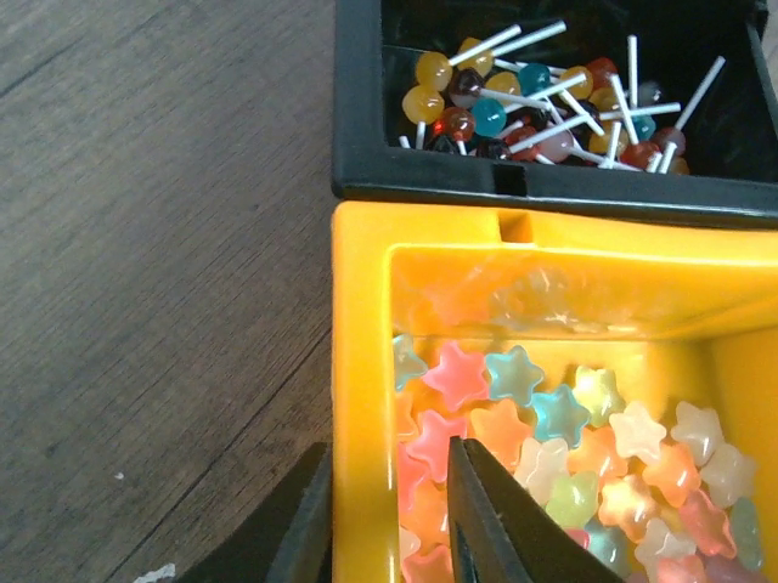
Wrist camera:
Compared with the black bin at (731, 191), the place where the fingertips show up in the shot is lower.
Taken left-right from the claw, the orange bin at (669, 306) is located 3.0in to the right.
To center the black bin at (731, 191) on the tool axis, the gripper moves 2.9in to the right and 1.9in up.
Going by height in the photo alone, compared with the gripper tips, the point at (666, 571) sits lower.
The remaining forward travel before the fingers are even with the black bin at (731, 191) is 1.3in.
